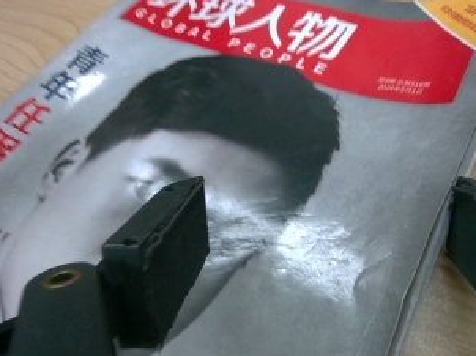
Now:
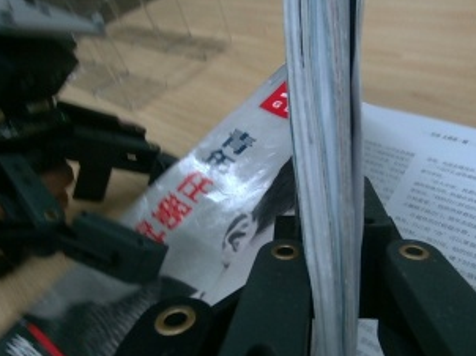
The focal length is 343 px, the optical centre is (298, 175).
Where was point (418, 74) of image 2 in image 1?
out of view
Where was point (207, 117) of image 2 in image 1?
[20, 6]
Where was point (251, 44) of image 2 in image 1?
out of view
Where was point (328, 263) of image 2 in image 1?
moved
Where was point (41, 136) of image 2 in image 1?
out of view
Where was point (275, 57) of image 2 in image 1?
out of view
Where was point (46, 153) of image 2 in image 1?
out of view
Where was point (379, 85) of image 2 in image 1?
out of view
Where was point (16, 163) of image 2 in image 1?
out of view
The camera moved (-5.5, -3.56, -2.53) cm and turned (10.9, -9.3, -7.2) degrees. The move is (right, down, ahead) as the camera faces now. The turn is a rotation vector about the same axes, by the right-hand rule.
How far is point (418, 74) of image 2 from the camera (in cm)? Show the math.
Match in image 1: out of view, so can't triangulate
Estimated depth ≈ 28.7 cm
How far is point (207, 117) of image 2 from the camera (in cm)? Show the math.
Match in image 1: (20, 6)
Lens distortion: small
Without the rotation = (20, 6) rotated by (-10.9, 9.3, 7.2) degrees = (133, 69)
Disparity in x = 133 − 207 = -74 px
Pixels from centre = 133 − 298 = -165 px
Depth = (focal length × move right − pixels from centre × move ahead) / disparity = (343 × (-5.5) − (-165) × (-2.53)) / (-74) = (-1886.5 − 417.45) / (-74) = -2303.95 / (-74) = 31.1 cm
